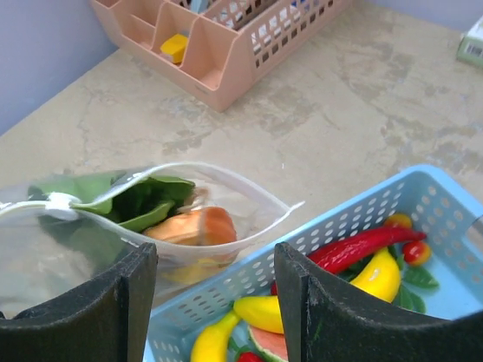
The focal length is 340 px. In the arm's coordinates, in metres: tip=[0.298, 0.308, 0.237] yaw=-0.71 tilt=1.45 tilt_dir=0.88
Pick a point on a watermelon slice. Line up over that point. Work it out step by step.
Watermelon slice: pixel (270, 343)
Where the gripper would land: (263, 339)
Gap right in the picture ~ 0.005 m
Gap up in the picture ~ -0.003 m
Picture right, in the arm's axes = (cos(yaw), sin(yaw)) = (cos(-0.71), sin(-0.71)) = (0.758, -0.652)
Picture up, in the arm's axes = (-sin(yaw), cos(yaw)) = (0.652, 0.758)
Move = gap right * picture right + gap up * picture up = 0.005 * (0.758, -0.652) + (-0.003) * (0.652, 0.758) = (0.002, -0.006) m
Target = tip + move = (0.298, 0.308) + (0.002, -0.006) = (0.300, 0.302) m
Length of the move = sqrt(0.002**2 + (-0.006)**2) = 0.006 m
Lined up already (within 0.02 m)? 0.006 < 0.02, so yes
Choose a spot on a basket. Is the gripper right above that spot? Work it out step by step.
Basket: pixel (441, 208)
Where the gripper would land: (263, 339)
Gap right in the picture ~ 0.166 m
Gap up in the picture ~ 0.090 m
Picture right, in the arm's axes = (cos(yaw), sin(yaw)) = (cos(-0.71), sin(-0.71)) = (0.758, -0.652)
Picture up, in the arm's axes = (-sin(yaw), cos(yaw)) = (0.652, 0.758)
Move = gap right * picture right + gap up * picture up = 0.166 * (0.758, -0.652) + 0.090 * (0.652, 0.758) = (0.185, -0.040) m
Target = tip + move = (0.298, 0.308) + (0.185, -0.040) = (0.483, 0.268) m
Length of the move = sqrt(0.185**2 + (-0.040)**2) = 0.189 m
Lined up (within 0.02 m)? 0.189 >= 0.02, so no
